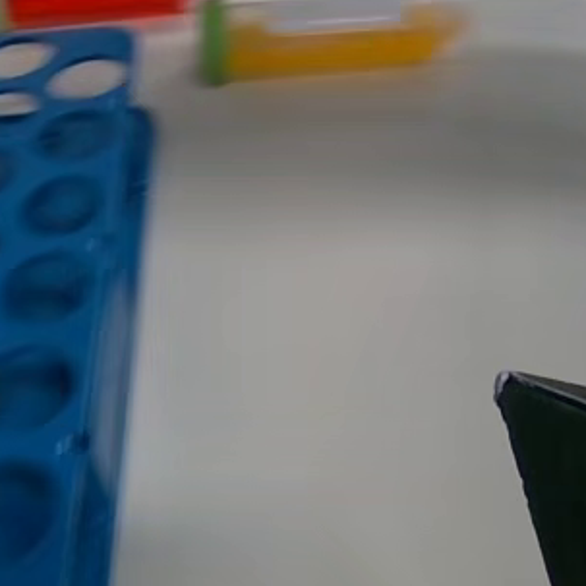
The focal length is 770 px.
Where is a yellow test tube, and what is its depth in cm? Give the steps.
Position in the image: (366, 31)
Edge pixels: (201, 41), (456, 35)
Size in the image = sqrt((456 - 201)^2 + (41 - 35)^2) = 255 px
Physical size ≈ 11.1 cm
Distance = focal length * physical size / size in the image = 770 * 11.1 / 255 = 33.5 cm
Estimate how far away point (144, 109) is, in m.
0.34
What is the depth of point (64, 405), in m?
0.21
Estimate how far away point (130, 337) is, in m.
0.26
